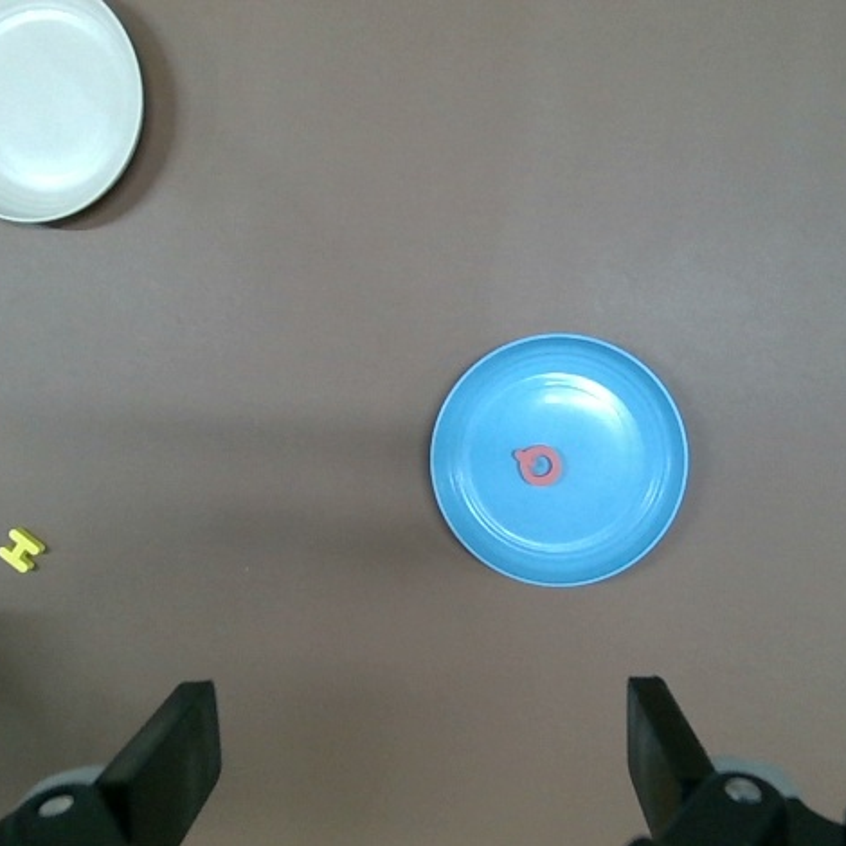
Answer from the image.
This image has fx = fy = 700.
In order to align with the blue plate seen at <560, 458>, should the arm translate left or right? Right.
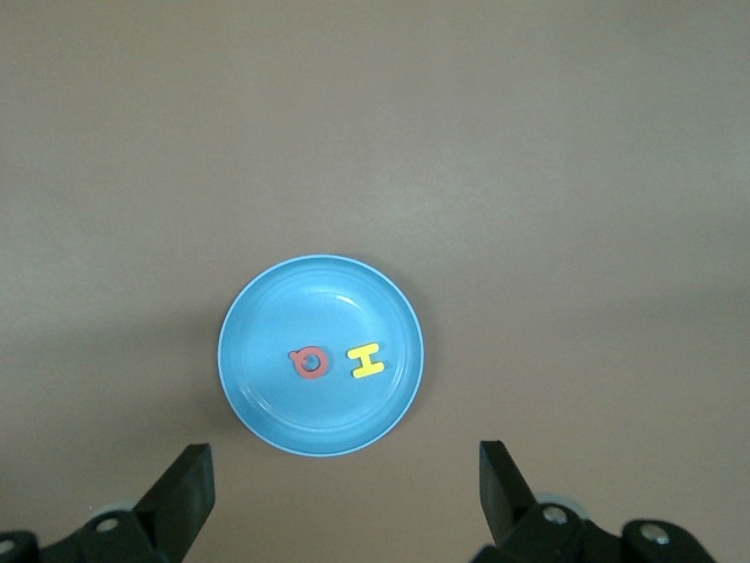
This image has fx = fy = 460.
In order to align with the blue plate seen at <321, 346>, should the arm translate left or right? Left.
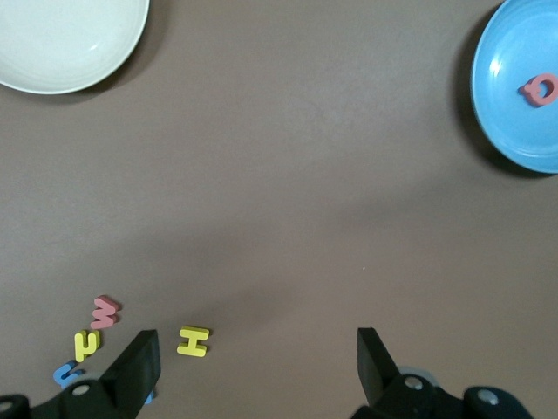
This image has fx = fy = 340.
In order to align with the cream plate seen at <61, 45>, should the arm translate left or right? Left.
